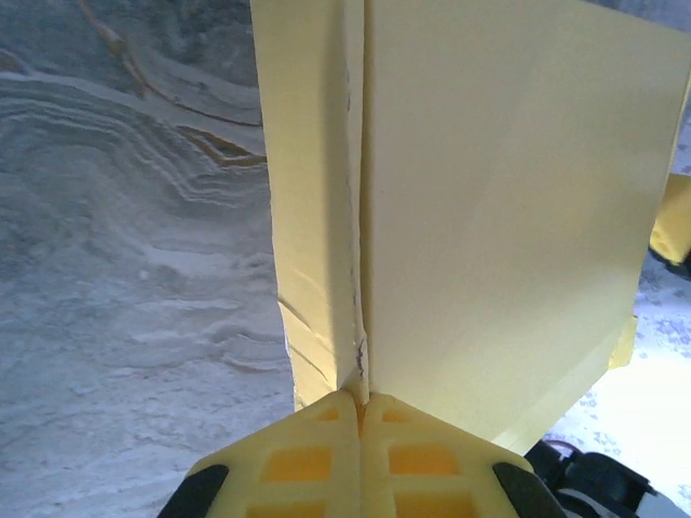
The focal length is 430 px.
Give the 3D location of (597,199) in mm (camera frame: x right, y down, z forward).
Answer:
(87, -21, 148)

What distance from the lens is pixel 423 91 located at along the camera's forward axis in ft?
0.257

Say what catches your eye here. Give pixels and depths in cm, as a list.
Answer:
- paper box [497,216]: 10.5 cm

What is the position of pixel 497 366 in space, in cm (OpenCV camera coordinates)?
(4.4, 3.2, 12.7)

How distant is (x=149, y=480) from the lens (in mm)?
144

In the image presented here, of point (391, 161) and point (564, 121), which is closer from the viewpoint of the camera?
point (391, 161)

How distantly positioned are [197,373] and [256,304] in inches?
1.16

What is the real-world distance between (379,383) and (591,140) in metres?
0.102

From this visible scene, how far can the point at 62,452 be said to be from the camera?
0.116 metres

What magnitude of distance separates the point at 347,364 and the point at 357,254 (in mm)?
23

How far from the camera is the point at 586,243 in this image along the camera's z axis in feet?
0.496

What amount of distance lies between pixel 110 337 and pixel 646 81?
0.635ft

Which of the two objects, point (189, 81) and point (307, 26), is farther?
point (189, 81)

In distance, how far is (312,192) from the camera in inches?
3.08

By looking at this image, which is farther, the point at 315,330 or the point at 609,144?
the point at 609,144

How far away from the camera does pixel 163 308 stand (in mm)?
120

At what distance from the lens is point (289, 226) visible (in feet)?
0.293

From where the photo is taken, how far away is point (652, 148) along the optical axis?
174 millimetres
